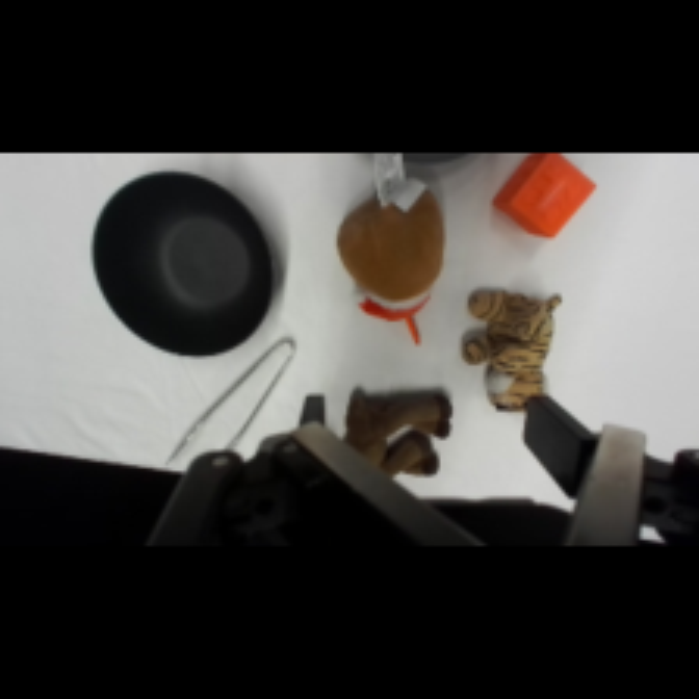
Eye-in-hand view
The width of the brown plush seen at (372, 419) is 5 inches.
